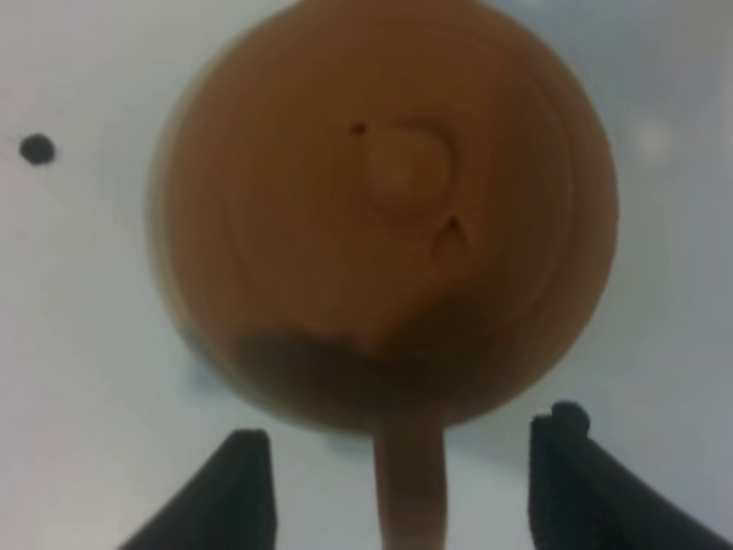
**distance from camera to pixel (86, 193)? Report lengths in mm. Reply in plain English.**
Estimated at 201 mm.

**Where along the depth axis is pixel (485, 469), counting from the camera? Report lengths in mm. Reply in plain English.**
214 mm or so.

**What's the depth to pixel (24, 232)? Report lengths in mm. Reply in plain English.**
Pixel (24, 232) sits about 203 mm away.

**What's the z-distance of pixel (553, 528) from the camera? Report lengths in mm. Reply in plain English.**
Roughly 105 mm from the viewpoint.

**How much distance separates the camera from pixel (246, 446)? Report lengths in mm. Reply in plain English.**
110 mm, roughly.

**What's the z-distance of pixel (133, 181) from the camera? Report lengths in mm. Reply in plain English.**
Somewhere near 201 mm.

